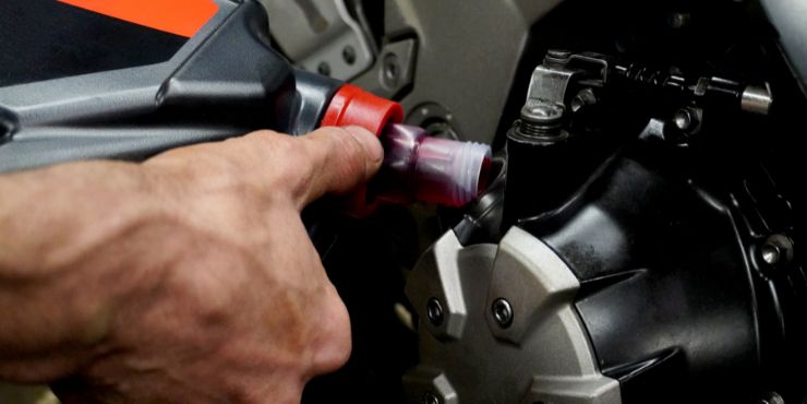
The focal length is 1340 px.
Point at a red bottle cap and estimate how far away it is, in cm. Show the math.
Location: (364, 118)
Edge pixels: (361, 88), (362, 216)
Size in pixels = sqrt((362 - 361)^2 + (216 - 88)^2) = 128 px
Real size: about 5.0 cm
Depth = focal length * real size / size in pixels = 1340 * 5.0 / 128 = 52.3 cm
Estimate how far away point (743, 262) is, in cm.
51.3
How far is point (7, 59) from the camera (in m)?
0.494
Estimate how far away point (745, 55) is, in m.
0.533
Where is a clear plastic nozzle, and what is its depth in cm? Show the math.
Location: (432, 167)
Edge pixels: (384, 161), (488, 176)
Size in pixels = sqrt((488 - 384)^2 + (176 - 161)^2) = 105 px
Real size: about 4.2 cm
Depth = focal length * real size / size in pixels = 1340 * 4.2 / 105 = 53.6 cm
